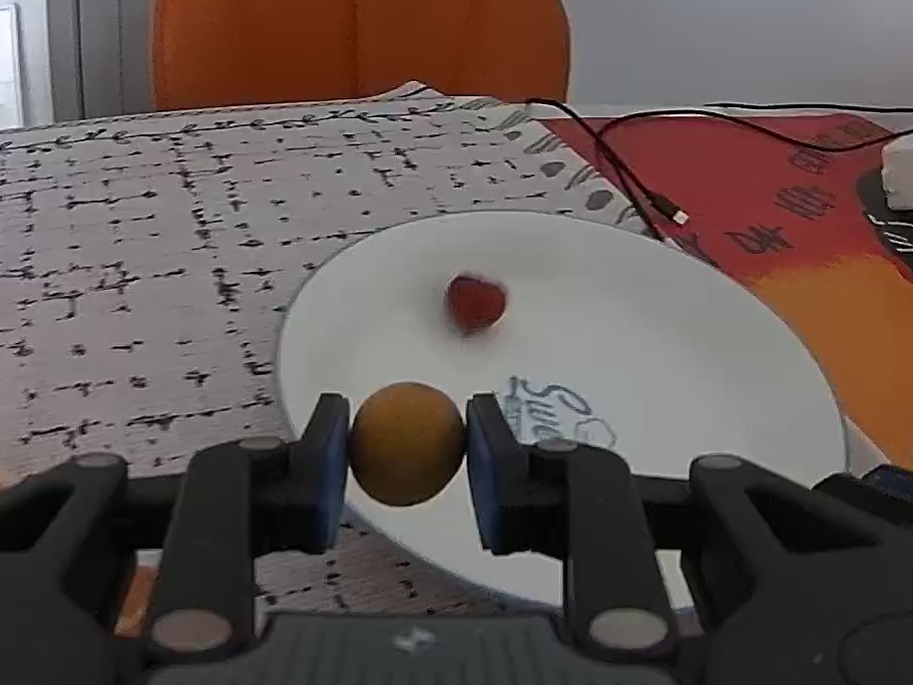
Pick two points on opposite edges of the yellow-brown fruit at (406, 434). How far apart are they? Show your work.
Actual span: about 2.3 cm
Edge pixels: (406, 382), (406, 504)
Apparent span = 504 - 382 = 122 px
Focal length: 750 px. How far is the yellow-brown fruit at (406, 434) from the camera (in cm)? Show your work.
Depth = focal length * actual span / apparent span = 750 * 2.3 / 122 = 14.1 cm
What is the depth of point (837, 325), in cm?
37.0
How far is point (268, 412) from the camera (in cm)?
26.4
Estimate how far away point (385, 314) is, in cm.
29.1
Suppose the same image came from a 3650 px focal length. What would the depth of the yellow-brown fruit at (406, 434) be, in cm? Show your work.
Depth = focal length * actual span / apparent span = 3650 * 2.3 / 122 = 68.8 cm
